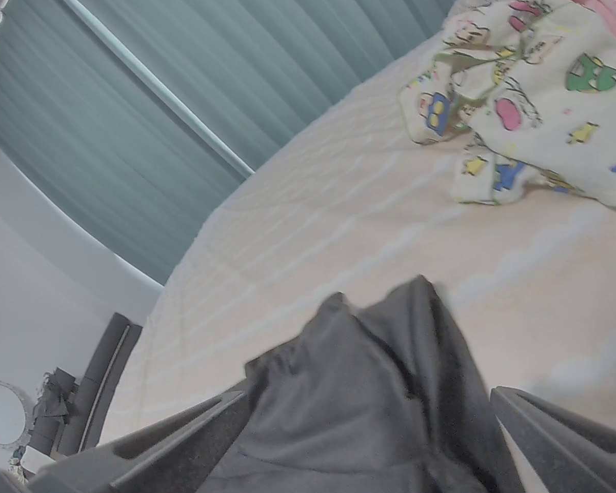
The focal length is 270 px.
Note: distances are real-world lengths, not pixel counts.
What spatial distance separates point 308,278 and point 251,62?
1508 mm

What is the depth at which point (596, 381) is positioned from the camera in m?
0.067

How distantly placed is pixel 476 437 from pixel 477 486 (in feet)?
0.081

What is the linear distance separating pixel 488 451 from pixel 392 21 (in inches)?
67.06

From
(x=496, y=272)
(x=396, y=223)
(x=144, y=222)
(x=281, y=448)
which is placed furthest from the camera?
(x=144, y=222)

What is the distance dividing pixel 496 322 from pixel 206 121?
1.796 meters

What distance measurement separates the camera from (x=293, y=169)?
0.753 m

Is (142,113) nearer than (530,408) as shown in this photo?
No

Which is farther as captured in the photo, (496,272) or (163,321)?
(163,321)

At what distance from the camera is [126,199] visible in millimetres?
1885

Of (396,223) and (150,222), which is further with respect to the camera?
(150,222)

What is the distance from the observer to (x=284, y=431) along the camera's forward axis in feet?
0.571

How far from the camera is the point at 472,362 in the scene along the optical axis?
0.403ft

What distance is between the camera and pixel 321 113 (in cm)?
146.5

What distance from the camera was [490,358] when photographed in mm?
117

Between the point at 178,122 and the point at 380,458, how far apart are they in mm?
1893

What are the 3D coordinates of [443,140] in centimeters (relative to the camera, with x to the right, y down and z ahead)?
(15.8, -13.1, 28.1)

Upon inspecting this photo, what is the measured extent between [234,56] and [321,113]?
593 millimetres

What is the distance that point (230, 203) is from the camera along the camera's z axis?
1232 mm

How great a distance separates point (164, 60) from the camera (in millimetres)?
1330

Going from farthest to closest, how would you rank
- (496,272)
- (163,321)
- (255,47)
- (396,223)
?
(255,47) > (163,321) > (396,223) > (496,272)

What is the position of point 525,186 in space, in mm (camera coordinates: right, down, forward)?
(163, -49, 159)

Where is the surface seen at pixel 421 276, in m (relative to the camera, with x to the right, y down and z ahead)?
(0.074, 0.020, 0.162)
